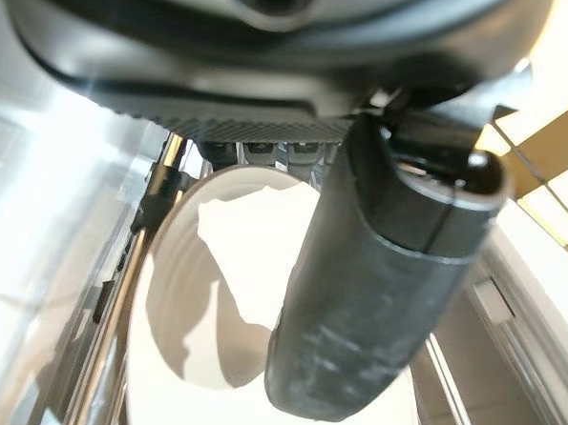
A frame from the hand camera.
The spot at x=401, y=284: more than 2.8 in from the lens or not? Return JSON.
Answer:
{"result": false}
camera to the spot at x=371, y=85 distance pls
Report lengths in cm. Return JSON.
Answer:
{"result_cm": 5.3}
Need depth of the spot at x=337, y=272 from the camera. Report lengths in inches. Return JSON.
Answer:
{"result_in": 2.5}
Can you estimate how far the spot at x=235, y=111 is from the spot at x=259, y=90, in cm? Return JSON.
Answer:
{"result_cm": 0.9}
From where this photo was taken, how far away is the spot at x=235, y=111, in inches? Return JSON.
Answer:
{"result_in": 2.5}
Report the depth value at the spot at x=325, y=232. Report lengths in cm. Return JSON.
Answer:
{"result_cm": 6.4}
